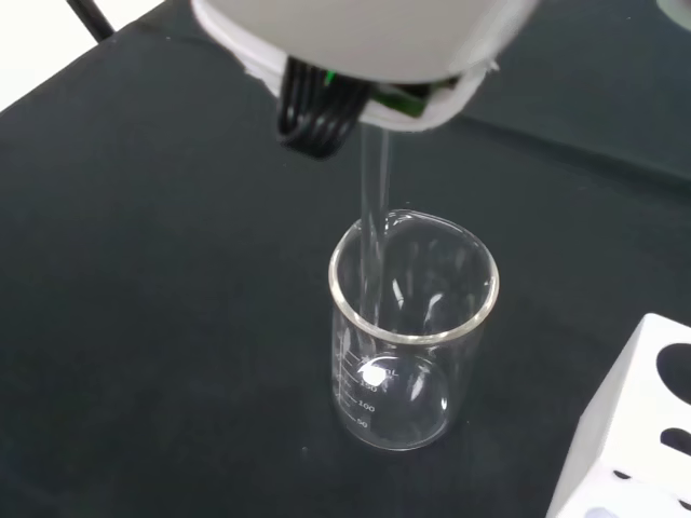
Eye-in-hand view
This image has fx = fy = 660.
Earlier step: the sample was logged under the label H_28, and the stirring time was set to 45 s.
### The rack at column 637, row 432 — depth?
about 0.232 metres

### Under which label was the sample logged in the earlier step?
The sample was logged under the label H_28.

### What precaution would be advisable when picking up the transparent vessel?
It should be gripped gently and steadily, as it appears to be made of glass and could break.

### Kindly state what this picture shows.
The picture shows a transparent rod or tube extending from a pale device into a clear glass beaker on a dark surface.

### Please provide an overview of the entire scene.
A clear glass beaker with printed volume markings stands on a dark surface, and a transparent rod or tube extends down into it from a pale device with black wires. Part of a white object with round holes is visible at the lower right. A bright white area and a dark bar appear in the upper left corner.

